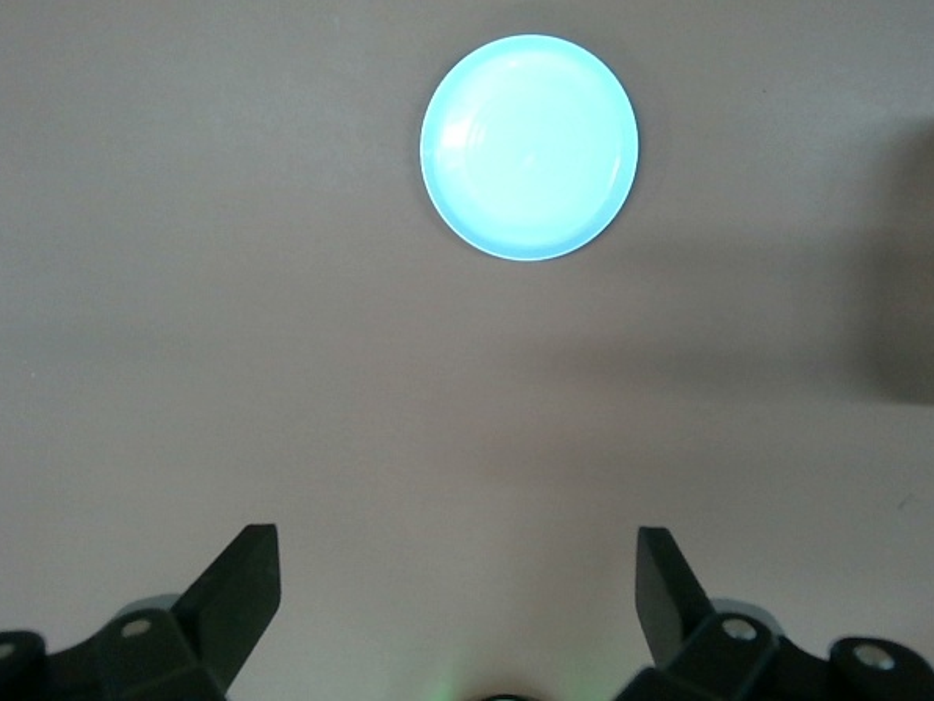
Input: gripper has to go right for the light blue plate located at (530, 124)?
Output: Yes.
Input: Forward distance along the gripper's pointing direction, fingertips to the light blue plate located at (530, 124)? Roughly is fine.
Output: About 38 cm along the axis.
